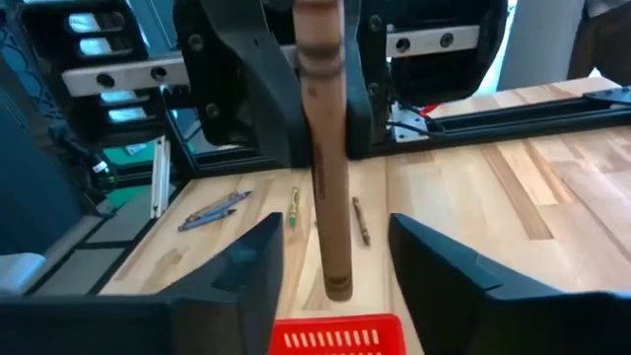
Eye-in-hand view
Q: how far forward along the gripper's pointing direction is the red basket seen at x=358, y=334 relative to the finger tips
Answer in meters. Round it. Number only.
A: 0.09
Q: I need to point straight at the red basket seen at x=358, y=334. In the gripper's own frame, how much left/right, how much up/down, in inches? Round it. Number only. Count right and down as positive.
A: (1, 6)
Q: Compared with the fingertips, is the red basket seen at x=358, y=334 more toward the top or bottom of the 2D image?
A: bottom
